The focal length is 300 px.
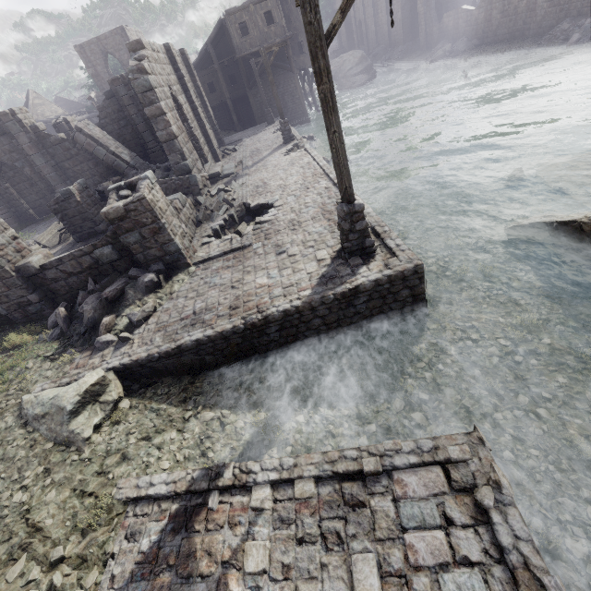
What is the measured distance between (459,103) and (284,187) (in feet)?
60.0

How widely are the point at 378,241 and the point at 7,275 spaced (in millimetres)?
10449

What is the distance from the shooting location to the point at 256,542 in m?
3.85

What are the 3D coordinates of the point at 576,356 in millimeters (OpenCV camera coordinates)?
(5379, 1175, 5652)

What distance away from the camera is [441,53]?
3369 centimetres

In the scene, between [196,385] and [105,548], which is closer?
[105,548]

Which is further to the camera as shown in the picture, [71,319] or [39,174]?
[39,174]

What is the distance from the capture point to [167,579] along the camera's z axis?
3.87 meters

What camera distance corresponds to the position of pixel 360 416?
560 cm

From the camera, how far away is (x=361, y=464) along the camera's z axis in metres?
4.11

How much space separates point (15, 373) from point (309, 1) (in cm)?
991

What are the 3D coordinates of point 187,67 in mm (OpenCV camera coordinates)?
(-7708, -16309, 21172)

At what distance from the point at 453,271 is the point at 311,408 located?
5.58 m

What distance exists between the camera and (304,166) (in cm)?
1385

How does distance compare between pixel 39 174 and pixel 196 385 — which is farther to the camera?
pixel 39 174

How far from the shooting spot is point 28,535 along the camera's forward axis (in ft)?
14.4

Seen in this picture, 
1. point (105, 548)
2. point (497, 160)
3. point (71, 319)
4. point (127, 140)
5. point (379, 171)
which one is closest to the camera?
point (105, 548)

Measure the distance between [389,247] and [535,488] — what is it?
4.87m

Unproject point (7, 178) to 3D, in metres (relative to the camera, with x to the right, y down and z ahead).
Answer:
(-19.32, -7.84, 19.84)

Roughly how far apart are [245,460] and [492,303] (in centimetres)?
651

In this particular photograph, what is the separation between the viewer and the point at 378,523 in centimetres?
365

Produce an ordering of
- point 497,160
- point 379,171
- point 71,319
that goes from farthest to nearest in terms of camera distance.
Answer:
point 379,171, point 497,160, point 71,319

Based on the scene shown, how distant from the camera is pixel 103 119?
22500mm
